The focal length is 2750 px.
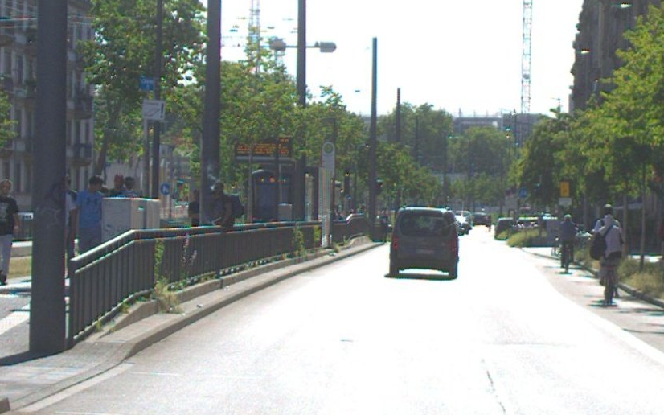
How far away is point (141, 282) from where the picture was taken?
34.3 metres

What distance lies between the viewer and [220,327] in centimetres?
3947

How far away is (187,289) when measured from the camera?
3997 centimetres

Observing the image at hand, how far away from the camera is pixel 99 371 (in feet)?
95.1

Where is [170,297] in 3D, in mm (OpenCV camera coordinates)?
(-2214, 1232, 37840)

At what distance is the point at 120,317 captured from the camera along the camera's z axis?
31.8 m

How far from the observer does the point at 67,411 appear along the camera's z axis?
2266 centimetres

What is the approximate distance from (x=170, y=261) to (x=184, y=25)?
8.45 metres

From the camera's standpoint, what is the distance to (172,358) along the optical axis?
31440mm

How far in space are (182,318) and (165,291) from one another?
1448mm

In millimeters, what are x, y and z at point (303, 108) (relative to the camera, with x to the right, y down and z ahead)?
(-712, -2466, 68906)

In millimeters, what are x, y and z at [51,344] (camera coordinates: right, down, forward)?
(-3271, 1589, 32128)

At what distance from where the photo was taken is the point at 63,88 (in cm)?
2901

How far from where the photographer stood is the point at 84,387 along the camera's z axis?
26.2 m
